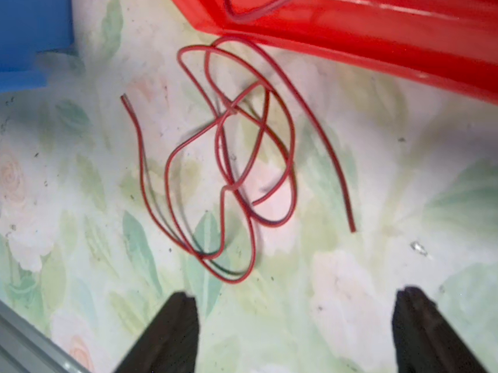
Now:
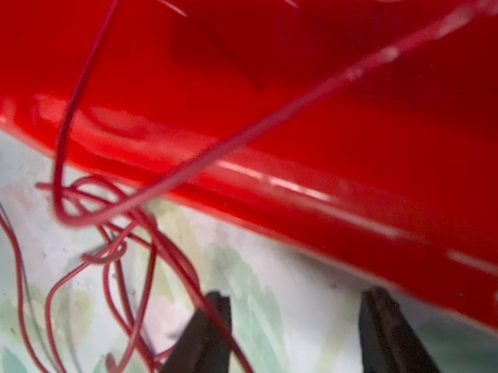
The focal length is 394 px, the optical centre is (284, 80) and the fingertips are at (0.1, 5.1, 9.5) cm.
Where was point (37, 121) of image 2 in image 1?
out of view
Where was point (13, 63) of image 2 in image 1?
out of view
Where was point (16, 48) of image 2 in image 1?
out of view
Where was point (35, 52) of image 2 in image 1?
out of view
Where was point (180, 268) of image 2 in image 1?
[274, 135]
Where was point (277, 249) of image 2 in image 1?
[356, 112]
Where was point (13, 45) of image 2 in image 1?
out of view
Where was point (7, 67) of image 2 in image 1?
out of view
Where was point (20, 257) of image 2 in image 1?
[141, 136]
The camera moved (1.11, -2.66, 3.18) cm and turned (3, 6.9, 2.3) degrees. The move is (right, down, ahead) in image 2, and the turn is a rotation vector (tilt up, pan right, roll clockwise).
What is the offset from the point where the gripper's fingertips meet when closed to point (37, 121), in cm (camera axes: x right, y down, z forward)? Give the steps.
Same point in image 1: out of view, so can't triangulate
Estimated depth ≈ 8.1 cm
Right of the camera = (x − centre x) × depth / focal length = (37 − 284) × 8.1 / 394 = -5.1 cm
Down from the camera = (y − centre y) × depth / focal length = (121 − 80) × 8.1 / 394 = 0.8 cm
From the fingertips = (right, down, depth) − fingertips = (-5.1, 0.8, 8.1) − (0.1, 5.1, 9.5) = (-5.2, -4.3, -1.4) cm
Between the fingers? no
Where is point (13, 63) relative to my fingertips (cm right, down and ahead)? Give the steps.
Same point in image 1: out of view, so can't triangulate
Estimated depth ≈ 7.9 cm
Right of the camera = (x − centre x) × depth / focal length = (13 − 284) × 7.9 / 394 = -5.4 cm
Down from the camera = (y − centre y) × depth / focal length = (63 − 80) × 7.9 / 394 = -0.3 cm
From the fingertips = (right, down, depth) − fingertips = (-5.4, -0.3, 7.9) − (0.1, 5.1, 9.5) = (-5.5, -5.4, -1.6) cm
Between the fingers? no
